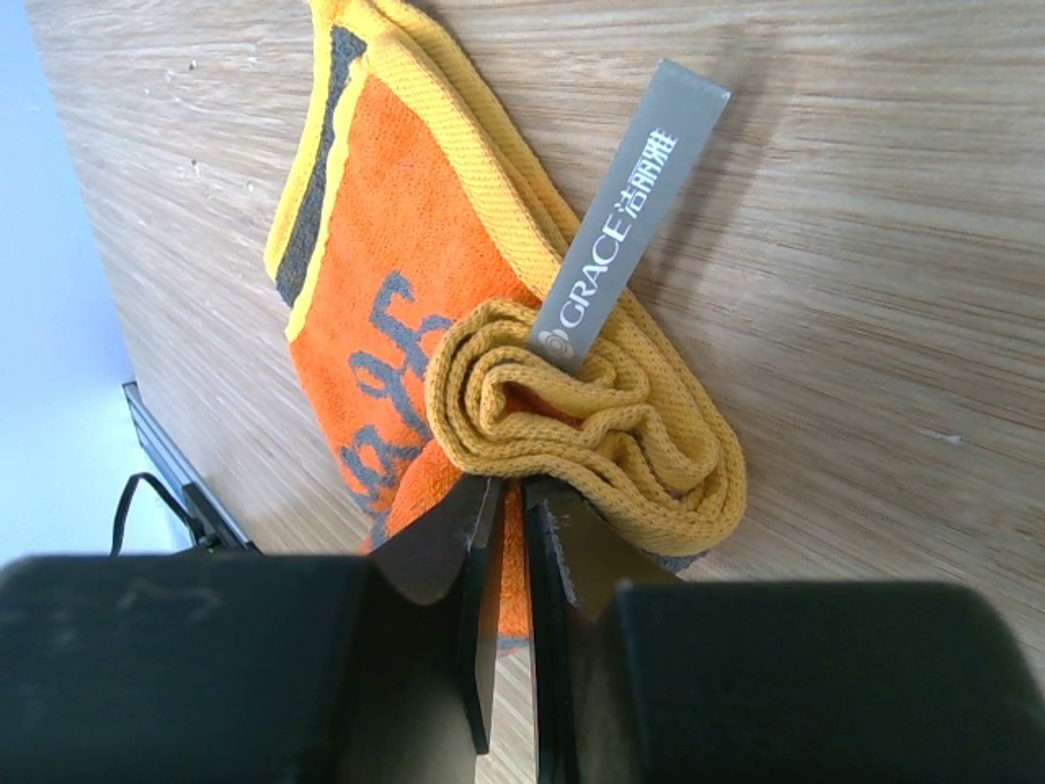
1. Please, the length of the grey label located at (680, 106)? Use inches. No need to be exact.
Around 2 in.
